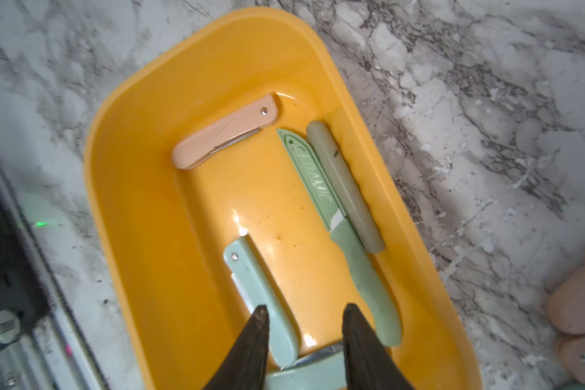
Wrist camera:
Relative to my gripper, is the mint-green fruit knife near (326, 201) on the left or the right?
Confirmed: right.
Compute the up-down displacement of the mint-green fruit knife near (326, 201) from the gripper's pointing axis in the gripper frame. (in centimetres)
You need 1.3cm up.
3cm forward along the gripper axis — would that still leave it short of the mint-green fruit knife near (326, 201)?
Yes
